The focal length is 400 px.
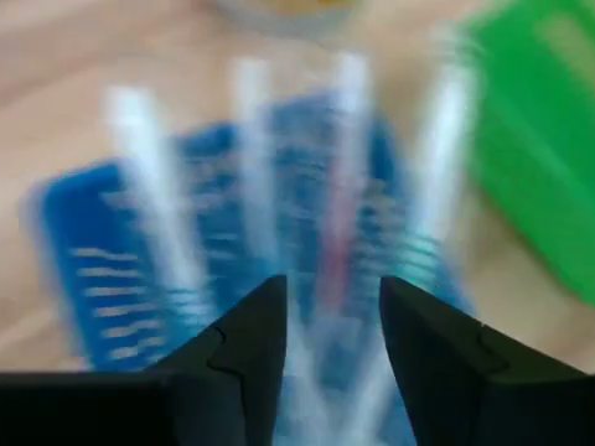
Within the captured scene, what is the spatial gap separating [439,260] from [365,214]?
0.042 meters

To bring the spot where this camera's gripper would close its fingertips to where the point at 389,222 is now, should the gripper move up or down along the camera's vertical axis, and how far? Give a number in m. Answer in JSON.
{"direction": "up", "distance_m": 0.020}

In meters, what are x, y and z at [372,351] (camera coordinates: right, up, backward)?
(0.032, -0.055, -0.170)

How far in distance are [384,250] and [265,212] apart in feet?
0.187

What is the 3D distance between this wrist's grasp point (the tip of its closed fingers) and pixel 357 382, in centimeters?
7.3

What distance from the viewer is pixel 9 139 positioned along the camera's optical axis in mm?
176

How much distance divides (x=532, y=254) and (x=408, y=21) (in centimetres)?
13.9

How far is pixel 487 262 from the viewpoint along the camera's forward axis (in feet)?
0.641

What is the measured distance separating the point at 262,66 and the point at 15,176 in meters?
0.123

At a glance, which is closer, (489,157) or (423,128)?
(489,157)

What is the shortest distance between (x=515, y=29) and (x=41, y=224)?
9.58 inches

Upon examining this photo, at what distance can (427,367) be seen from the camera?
0.249ft

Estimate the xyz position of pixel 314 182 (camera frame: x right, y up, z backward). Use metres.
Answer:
(0.008, 0.019, -0.186)

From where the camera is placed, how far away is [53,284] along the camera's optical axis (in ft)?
0.543

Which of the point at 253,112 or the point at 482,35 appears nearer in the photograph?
the point at 482,35

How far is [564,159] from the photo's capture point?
0.694ft

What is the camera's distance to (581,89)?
8.56 inches

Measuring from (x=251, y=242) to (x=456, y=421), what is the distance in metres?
0.122

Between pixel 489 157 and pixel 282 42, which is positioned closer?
pixel 489 157

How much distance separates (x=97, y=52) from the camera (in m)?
0.190

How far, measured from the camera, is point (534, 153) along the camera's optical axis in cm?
14.7

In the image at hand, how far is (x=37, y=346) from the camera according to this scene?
0.160m

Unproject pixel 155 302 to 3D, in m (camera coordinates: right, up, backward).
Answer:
(-0.057, -0.032, -0.161)

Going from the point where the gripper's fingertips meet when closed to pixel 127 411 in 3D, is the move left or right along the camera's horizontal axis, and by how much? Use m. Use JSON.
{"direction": "left", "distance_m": 0.026}

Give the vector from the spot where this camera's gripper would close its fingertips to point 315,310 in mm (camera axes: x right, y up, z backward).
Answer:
(-3, -17, -62)
